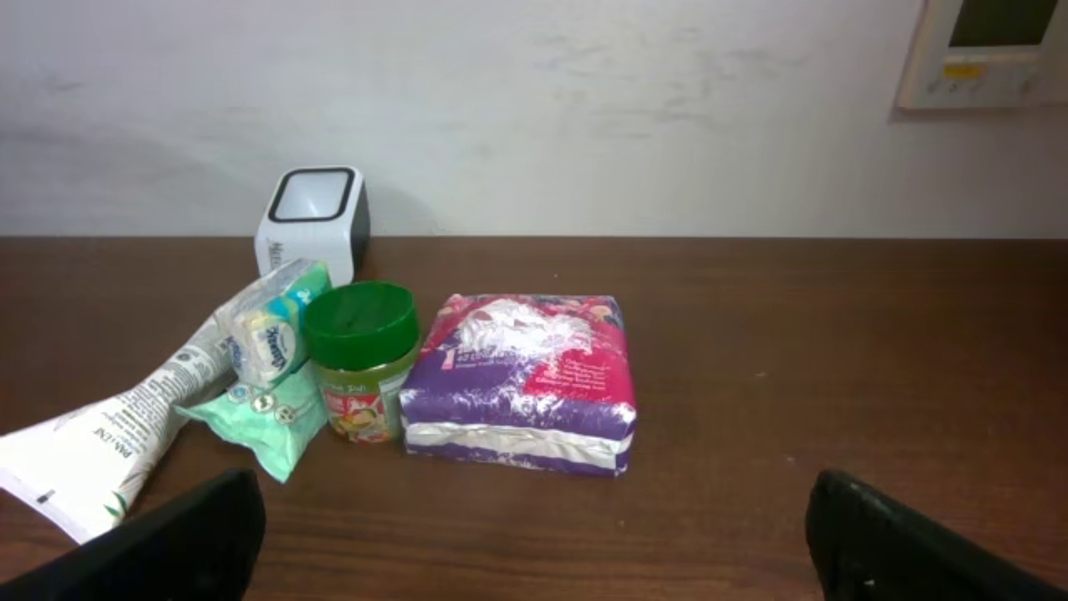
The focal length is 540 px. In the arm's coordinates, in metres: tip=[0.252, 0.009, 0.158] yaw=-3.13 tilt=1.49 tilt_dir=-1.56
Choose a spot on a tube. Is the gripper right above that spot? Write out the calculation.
Tube: at (79, 459)
Where the gripper would land: below the image
Offset right in the image ≈ -0.237 m
Offset up in the image ≈ 0.134 m
Image right, in the arm's axes = (cos(yaw), sin(yaw)) = (cos(-3.13), sin(-3.13)) = (-1.000, -0.012)
Image up, in the arm's axes = (-sin(yaw), cos(yaw)) = (0.012, -1.000)
Move = offset right × image right + offset up × image up = -0.237 × (-1.000, -0.012) + 0.134 × (0.012, -1.000) = (0.239, -0.131) m
New position = tip + move = (0.252, 0.009) + (0.239, -0.131) = (0.491, -0.122) m
Distance to move = √(0.239² + (-0.131)²) = 0.273 m
Lined up (within 0.02 m)? 0.273 ≥ 0.02, so no
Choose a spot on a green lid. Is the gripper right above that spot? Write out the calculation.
Green lid: at (361, 324)
Where the gripper would land: below the image
Offset right in the image ≈ -0.100 m
Offset up in the image ≈ 0.195 m
Image right, in the arm's axes = (cos(yaw), sin(yaw)) = (cos(-3.13), sin(-3.13)) = (-1.000, -0.012)
Image up, in the arm's axes = (-sin(yaw), cos(yaw)) = (0.012, -1.000)
Move = offset right × image right + offset up × image up = -0.100 × (-1.000, -0.012) + 0.195 × (0.012, -1.000) = (0.102, -0.194) m
New position = tip + move = (0.252, 0.009) + (0.102, -0.194) = (0.354, -0.185) m
Distance to move = √(0.102² + (-0.194)²) = 0.219 m
Lined up (within 0.02 m)? 0.219 ≥ 0.02, so no
